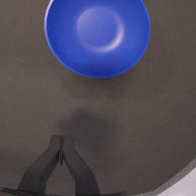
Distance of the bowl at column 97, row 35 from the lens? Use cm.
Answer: 18.6
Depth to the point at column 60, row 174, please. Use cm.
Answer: 40.2
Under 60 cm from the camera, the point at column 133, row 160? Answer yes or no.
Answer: Yes.
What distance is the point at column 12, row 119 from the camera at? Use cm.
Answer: 24.7
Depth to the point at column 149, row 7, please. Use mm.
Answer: 174
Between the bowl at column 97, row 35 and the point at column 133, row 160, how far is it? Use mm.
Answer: 413
